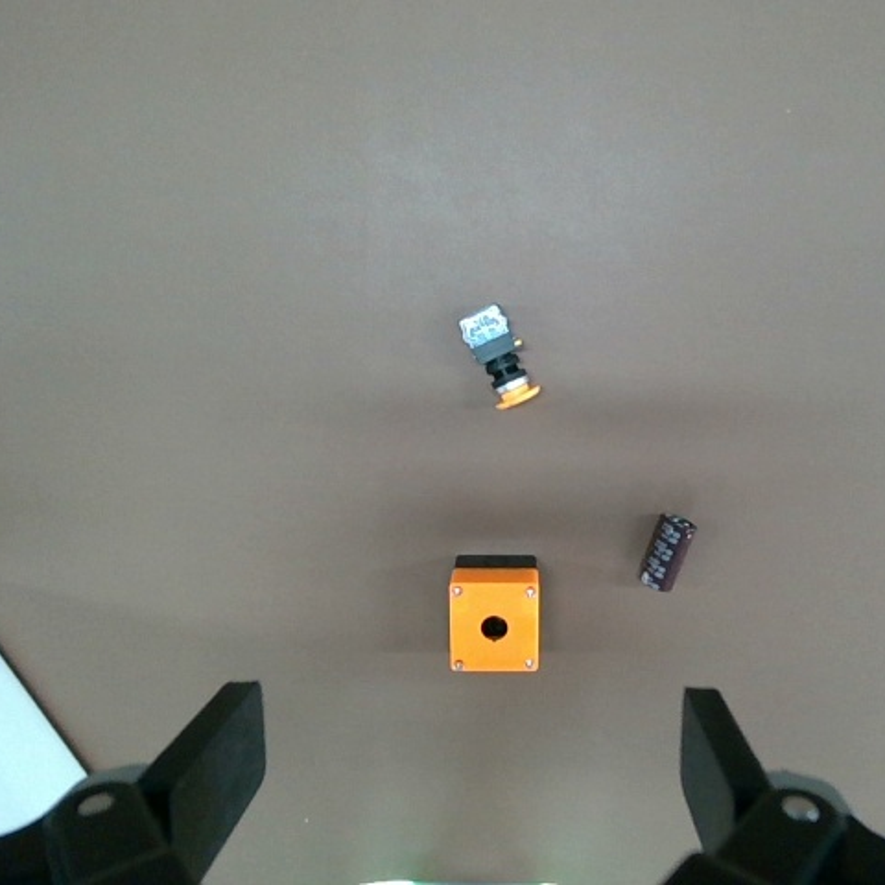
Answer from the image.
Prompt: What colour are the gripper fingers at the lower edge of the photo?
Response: Black

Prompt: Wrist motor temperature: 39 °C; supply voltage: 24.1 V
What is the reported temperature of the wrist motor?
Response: 39 °C

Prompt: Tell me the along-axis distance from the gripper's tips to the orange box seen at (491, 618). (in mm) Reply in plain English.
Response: Still 411 mm.

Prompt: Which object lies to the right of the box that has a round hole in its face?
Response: A small dark cylinder with pale printed markings lies to the right of the box.

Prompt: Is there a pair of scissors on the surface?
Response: No, there is no pair of scissors on the surface.

